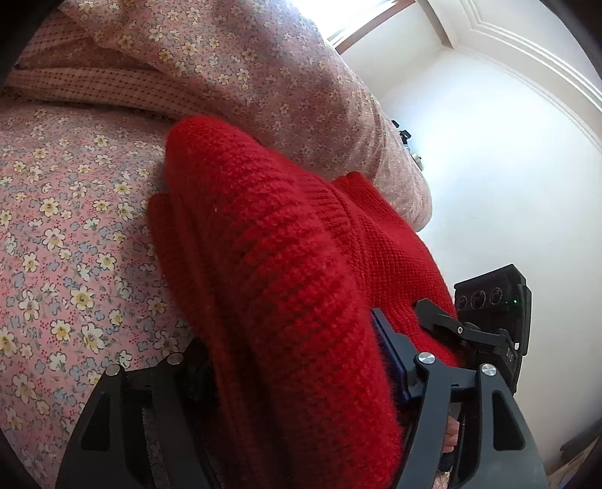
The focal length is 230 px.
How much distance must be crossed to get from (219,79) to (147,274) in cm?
14.4

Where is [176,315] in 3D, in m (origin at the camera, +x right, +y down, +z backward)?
(-0.059, 0.030, -0.096)

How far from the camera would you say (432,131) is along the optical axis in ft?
5.366

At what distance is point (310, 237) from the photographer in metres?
0.068

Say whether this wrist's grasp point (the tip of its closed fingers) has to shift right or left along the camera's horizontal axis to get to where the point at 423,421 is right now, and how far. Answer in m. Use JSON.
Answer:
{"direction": "right", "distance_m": 0.032}

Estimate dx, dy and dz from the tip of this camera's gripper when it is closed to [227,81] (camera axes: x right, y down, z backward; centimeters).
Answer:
(-5.6, -16.5, -0.4)

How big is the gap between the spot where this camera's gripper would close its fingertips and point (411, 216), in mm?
524

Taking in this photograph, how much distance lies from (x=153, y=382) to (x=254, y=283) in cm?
4.9

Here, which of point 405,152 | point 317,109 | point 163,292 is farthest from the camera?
point 405,152

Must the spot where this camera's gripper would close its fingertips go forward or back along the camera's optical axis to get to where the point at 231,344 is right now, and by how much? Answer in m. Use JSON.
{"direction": "back", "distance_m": 0.063}

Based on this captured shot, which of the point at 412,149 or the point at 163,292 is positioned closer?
the point at 163,292

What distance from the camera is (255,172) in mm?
72

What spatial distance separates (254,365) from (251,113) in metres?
0.193

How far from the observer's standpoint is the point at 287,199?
0.071m

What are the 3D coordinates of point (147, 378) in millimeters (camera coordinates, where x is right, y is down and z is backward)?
(-54, 44, -60)

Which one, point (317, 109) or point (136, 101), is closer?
point (136, 101)

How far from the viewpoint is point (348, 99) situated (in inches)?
8.17

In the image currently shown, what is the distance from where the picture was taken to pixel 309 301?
5.9 centimetres

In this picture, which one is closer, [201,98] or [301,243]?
[301,243]

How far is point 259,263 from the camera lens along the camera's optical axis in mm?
61

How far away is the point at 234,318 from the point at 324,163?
257mm

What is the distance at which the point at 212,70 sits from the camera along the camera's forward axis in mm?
120

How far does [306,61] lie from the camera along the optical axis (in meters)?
0.151

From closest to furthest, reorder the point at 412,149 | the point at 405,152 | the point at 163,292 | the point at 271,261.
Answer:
the point at 271,261
the point at 163,292
the point at 405,152
the point at 412,149

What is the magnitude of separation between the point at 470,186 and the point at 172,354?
194.0cm

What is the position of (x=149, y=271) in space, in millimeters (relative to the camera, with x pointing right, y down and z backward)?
(-75, 9, -97)

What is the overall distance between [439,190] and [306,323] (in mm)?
1923
